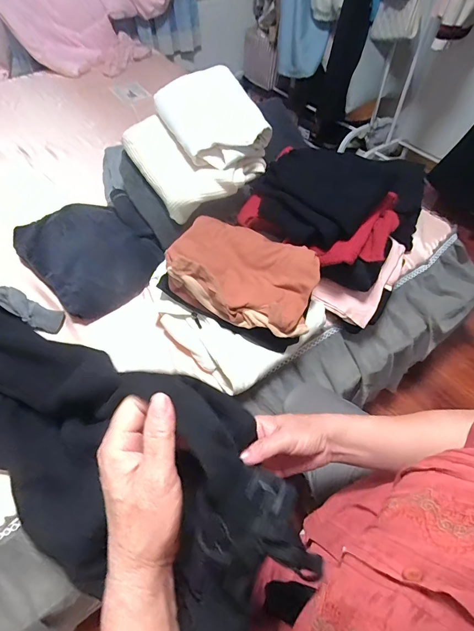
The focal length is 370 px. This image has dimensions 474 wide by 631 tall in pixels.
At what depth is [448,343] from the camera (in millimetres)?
1308

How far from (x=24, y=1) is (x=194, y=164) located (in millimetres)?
1556

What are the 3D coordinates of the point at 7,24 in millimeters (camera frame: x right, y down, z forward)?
(-975, -1240, 1555)

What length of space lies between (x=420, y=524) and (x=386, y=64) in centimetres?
200.3

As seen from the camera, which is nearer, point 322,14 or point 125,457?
point 125,457

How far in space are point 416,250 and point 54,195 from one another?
103.0 centimetres

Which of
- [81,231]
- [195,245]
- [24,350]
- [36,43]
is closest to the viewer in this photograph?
[24,350]

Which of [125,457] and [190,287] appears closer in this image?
[125,457]

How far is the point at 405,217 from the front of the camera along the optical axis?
35.09 inches

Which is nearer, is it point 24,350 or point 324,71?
point 24,350

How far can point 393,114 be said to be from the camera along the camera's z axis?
80.51 inches

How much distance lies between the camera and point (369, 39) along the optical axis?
1.76 m

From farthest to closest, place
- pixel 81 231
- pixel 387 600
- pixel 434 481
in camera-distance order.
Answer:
1. pixel 81 231
2. pixel 434 481
3. pixel 387 600

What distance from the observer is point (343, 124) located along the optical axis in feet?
6.36

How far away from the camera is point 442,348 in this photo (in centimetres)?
129.8

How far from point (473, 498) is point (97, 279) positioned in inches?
28.38

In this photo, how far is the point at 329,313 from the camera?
0.80 metres

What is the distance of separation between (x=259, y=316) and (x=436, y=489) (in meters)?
0.43

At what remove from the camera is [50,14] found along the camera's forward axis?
163.1 cm

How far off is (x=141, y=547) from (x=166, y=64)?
2228 millimetres

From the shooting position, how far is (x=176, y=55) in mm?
2164

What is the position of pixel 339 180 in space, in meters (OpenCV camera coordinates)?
(0.216, -0.283, 0.766)

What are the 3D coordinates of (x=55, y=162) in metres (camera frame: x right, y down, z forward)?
(-0.588, -0.497, 1.183)
